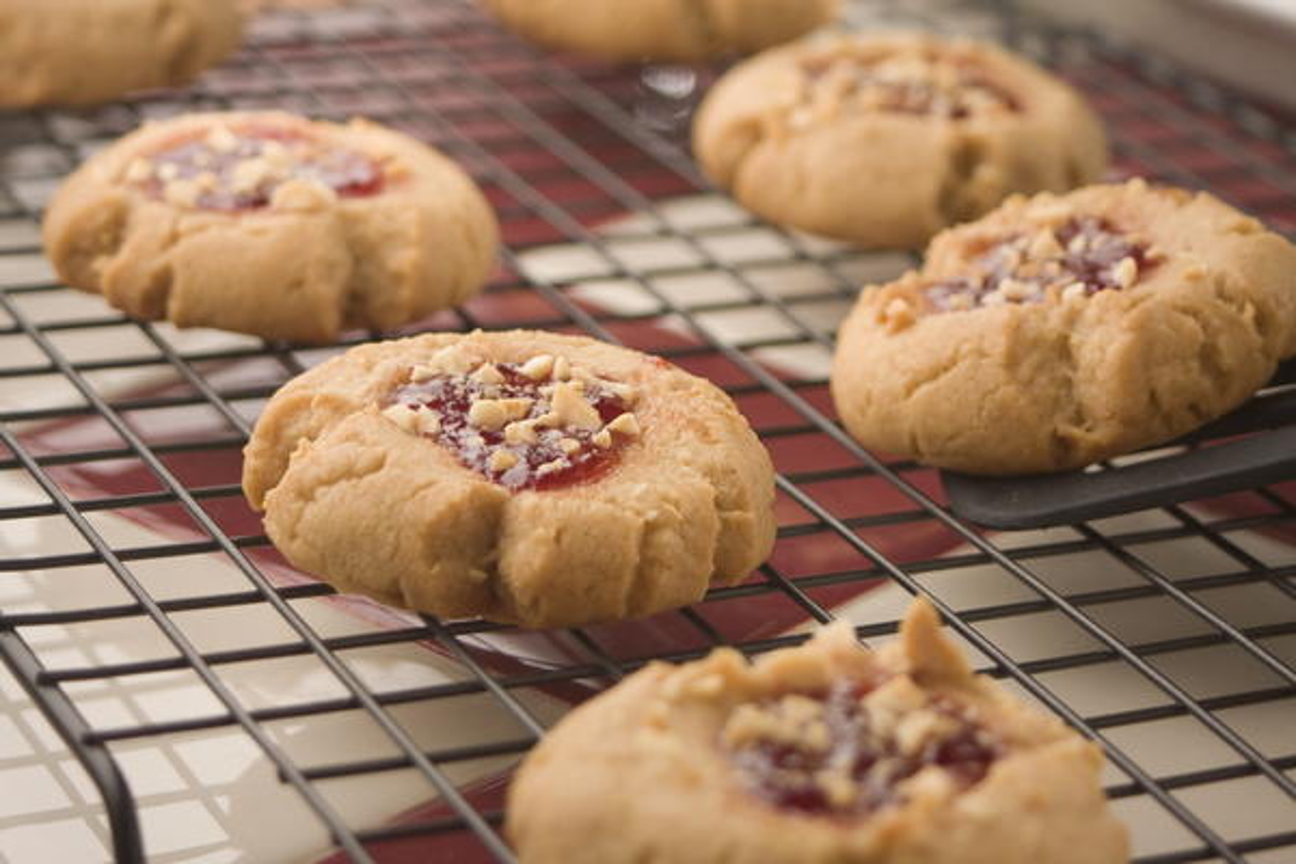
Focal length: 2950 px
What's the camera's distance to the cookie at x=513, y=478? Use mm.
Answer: I'd say 302 mm.
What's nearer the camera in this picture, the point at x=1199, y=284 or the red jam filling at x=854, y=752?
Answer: It looks like the red jam filling at x=854, y=752 is nearer.
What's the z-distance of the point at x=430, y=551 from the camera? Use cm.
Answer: 29.7 cm.
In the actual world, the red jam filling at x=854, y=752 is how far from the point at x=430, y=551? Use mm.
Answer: I get 57 mm.
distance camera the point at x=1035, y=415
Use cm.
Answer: 32.9 cm, roughly.
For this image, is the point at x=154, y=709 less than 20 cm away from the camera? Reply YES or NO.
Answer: NO
